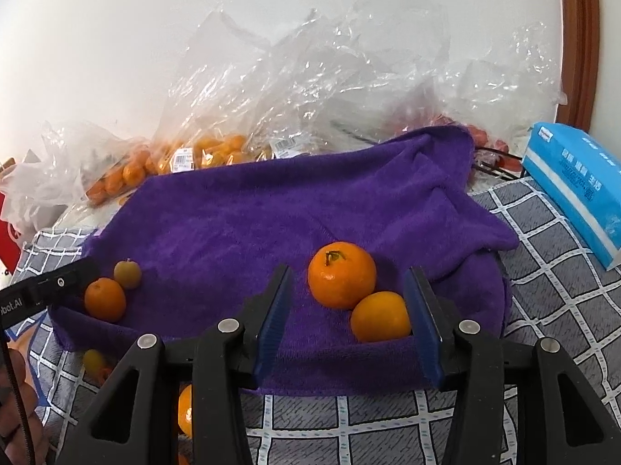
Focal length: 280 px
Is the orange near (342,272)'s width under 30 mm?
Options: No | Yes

No

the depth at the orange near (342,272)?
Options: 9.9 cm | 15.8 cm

15.8 cm

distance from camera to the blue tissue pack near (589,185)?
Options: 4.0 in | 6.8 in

6.8 in

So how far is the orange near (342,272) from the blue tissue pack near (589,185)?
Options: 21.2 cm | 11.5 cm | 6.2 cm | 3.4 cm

21.2 cm

